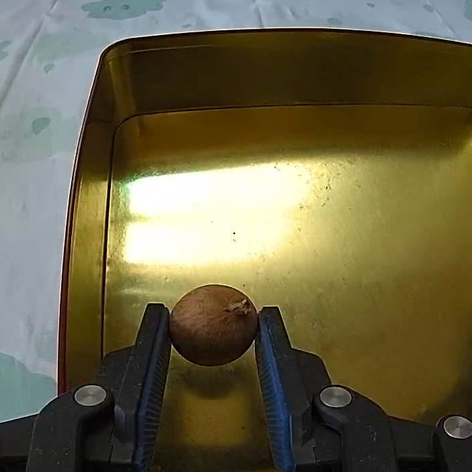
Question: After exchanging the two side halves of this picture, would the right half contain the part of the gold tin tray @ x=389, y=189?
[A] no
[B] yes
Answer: A

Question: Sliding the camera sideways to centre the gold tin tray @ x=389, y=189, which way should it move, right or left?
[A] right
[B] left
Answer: A

